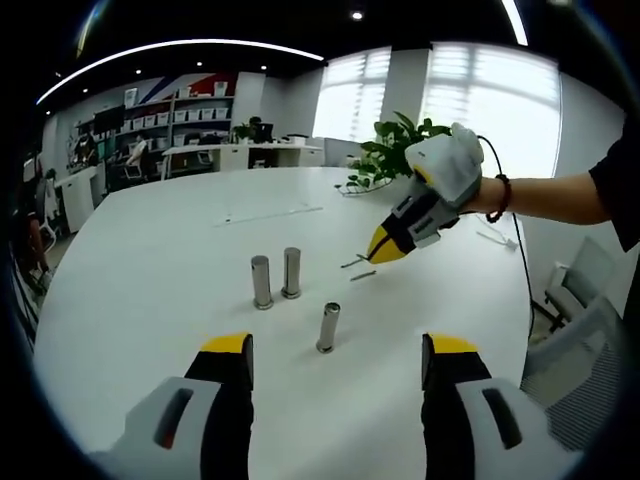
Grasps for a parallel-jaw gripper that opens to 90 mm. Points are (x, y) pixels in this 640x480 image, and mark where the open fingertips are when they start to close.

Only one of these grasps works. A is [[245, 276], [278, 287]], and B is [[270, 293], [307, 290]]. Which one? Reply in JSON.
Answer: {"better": "A", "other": "finger_hits_object"}

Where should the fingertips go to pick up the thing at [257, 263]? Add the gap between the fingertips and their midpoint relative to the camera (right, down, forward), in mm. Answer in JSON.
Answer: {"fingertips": [[243, 283], [278, 282]], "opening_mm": 41, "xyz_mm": [-81, 45, 227]}

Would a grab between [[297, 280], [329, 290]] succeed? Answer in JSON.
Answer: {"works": false, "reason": "finger_hits_object"}

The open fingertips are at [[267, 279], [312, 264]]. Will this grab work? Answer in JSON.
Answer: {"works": false, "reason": "blocked"}

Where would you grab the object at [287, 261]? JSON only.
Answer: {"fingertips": [[274, 271], [307, 273]]}

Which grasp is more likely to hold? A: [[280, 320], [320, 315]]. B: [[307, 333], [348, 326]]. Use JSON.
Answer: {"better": "B", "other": "finger_hits_object"}

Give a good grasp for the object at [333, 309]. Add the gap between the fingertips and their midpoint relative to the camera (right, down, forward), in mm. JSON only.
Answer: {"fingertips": [[309, 324], [346, 332]], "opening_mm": 36, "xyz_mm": [-4, 80, 188]}

